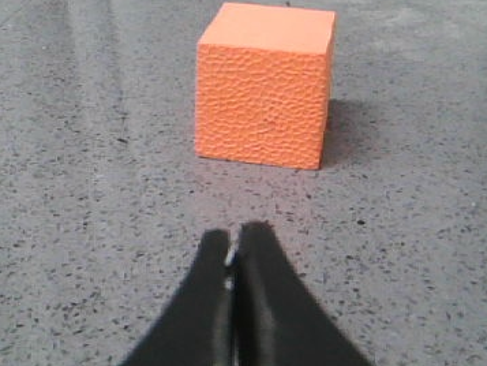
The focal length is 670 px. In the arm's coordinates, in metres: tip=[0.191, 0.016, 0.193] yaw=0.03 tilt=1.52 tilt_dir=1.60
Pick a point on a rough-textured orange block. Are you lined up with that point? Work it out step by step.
Rough-textured orange block: pixel (263, 85)
Spot straight below the gripper: below the picture
Gap right in the picture: about 0.010 m
Gap up in the picture: about 0.187 m
Picture right, in the arm's axes = (cos(yaw), sin(yaw)) = (cos(0.03), sin(0.03)) = (1.000, 0.030)
Picture up, in the arm's axes = (-sin(yaw), cos(yaw)) = (-0.030, 1.000)
Move = gap right * picture right + gap up * picture up = 0.010 * (1.000, 0.030) + 0.187 * (-0.030, 1.000) = (0.004, 0.187) m
New position = tip + move = (0.191, 0.016) + (0.004, 0.187) = (0.195, 0.203) m
Distance to move = sqrt(0.004^2 + 0.187^2) = 0.187 m
Lined up (within 0.02 m)? 0.187 >= 0.02, so no
